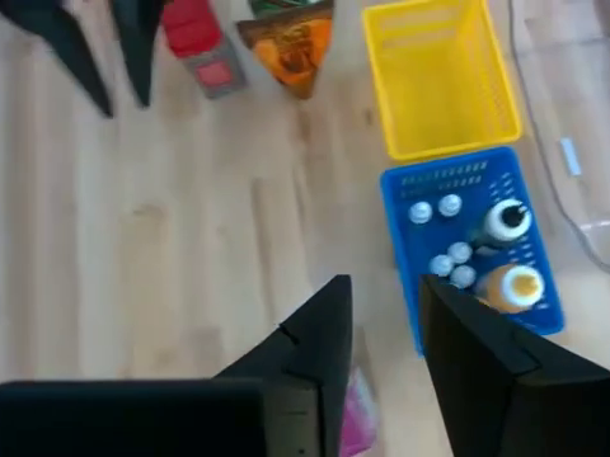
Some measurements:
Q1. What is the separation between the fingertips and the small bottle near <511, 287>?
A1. My estimate: 19.3 cm.

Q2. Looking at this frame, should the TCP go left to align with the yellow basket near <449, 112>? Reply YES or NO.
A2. NO.

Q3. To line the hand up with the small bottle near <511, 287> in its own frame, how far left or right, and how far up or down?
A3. Move the gripper 9.4 cm right and 7.9 cm down.

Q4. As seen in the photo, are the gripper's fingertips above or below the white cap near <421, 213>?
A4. In the photo, the gripper's fingertips are below the white cap near <421, 213>.

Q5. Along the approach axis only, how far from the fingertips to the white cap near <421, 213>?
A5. The white cap near <421, 213>: 23.2 cm.

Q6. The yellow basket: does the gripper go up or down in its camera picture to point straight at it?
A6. The gripper should go up.

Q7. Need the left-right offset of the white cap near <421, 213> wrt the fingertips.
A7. I'd say 4.4 cm right.

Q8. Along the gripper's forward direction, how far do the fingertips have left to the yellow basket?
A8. 32.7 cm forward.

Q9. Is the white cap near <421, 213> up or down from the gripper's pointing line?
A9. For pointing at the white cap near <421, 213>, the required vertical shift in gripper coordinates is down.

